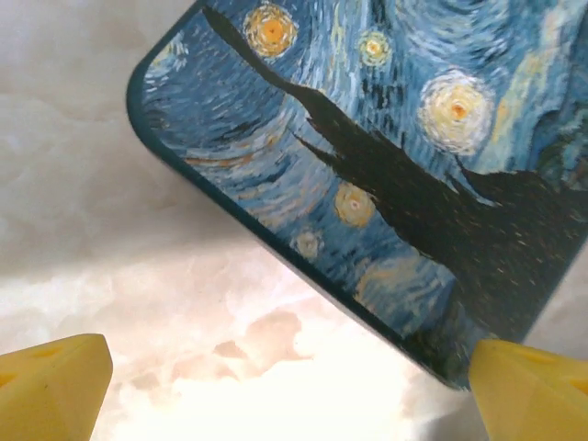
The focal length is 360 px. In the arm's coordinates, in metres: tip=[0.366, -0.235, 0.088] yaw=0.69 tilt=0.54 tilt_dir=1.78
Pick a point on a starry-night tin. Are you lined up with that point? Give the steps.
Starry-night tin: at (397, 142)
Spot straight below the gripper: (247, 303)
Error right in the image ≈ 0.027 m
Error up in the image ≈ 0.056 m
Image right, in the arm's axes = (cos(yaw), sin(yaw)) = (cos(0.69), sin(0.69)) = (0.771, 0.637)
Image up, in the arm's axes = (-sin(yaw), cos(yaw)) = (-0.637, 0.771)
Move = error right × image right + error up × image up = 0.027 × (0.771, 0.637) + 0.056 × (-0.637, 0.771) = (-0.015, 0.060) m
New position = tip + move = (0.366, -0.235) + (-0.015, 0.060) = (0.351, -0.175) m
Length of the move = √((-0.015)² + 0.060²) = 0.062 m
Lined up (within 0.02 m)? 0.062 ≥ 0.02, so no
